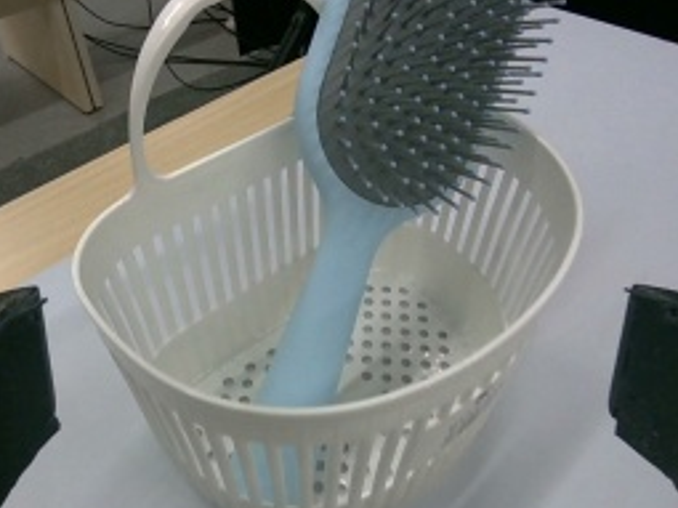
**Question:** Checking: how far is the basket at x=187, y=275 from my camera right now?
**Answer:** Roughly 21.9 cm from the viewpoint.

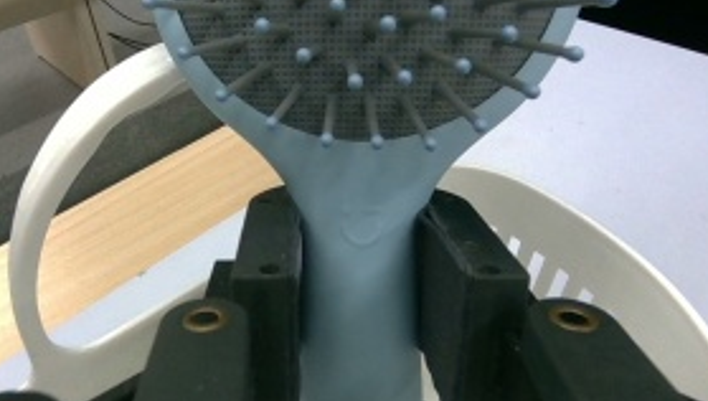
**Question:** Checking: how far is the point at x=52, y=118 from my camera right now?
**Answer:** Roughly 162.1 cm from the viewpoint.

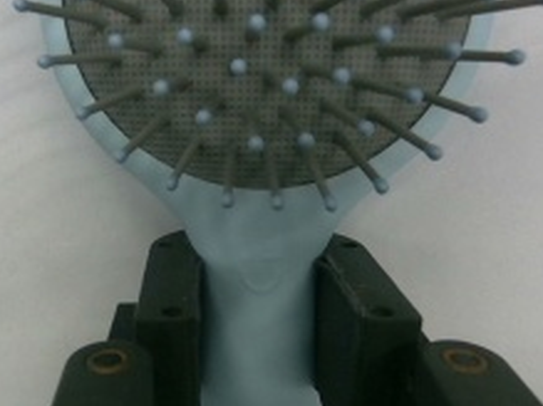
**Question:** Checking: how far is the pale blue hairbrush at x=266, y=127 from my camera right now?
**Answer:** Roughly 7.8 cm from the viewpoint.

